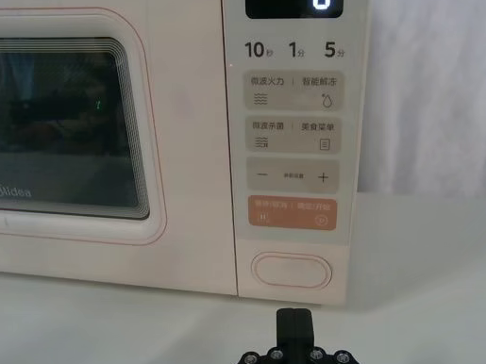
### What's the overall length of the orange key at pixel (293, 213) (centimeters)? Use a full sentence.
Measured end to end, the orange key at pixel (293, 213) is approximately 5.8 cm.

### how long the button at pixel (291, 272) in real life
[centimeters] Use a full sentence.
Judging from the image, the button at pixel (291, 272) is about 5.6 cm long.

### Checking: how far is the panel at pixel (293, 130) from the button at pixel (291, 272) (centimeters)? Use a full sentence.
The distance of the panel at pixel (293, 130) from the button at pixel (291, 272) is about 10.3 cm.

